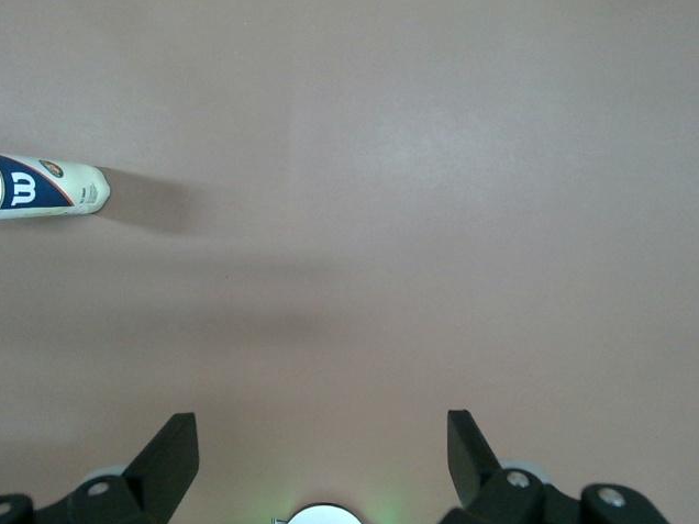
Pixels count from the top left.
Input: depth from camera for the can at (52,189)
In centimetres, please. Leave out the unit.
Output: 51.4
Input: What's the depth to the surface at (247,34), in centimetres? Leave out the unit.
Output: 60.8
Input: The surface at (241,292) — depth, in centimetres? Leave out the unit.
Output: 66.7
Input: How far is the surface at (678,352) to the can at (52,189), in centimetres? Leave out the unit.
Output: 92.7
